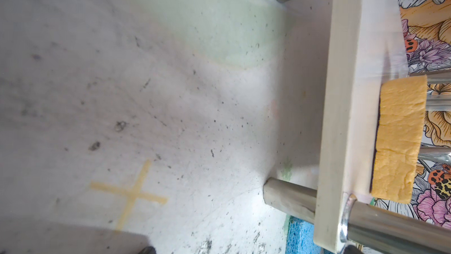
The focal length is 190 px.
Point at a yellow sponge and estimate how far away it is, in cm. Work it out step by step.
Location: (403, 94)
Edge pixels: (393, 200), (405, 78)
Apparent span = sqrt((405 - 393)**2 + (200 - 78)**2) = 123 px
Physical span ~ 10.5 cm
Distance from the camera = focal length * physical span / apparent span = 190 * 10.5 / 123 = 16.2 cm
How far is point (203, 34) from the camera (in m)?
0.105
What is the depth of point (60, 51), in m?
0.065
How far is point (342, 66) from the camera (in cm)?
10.6
